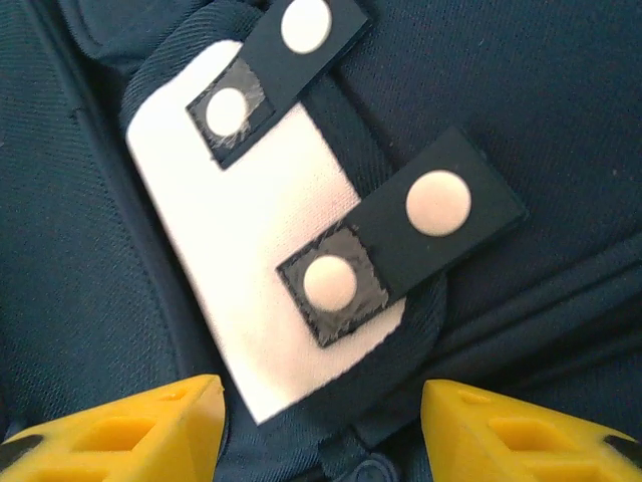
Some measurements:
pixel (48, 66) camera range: 15.0 centimetres
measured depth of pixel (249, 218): 11.1 centimetres
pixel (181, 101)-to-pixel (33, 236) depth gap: 2.8 centimetres
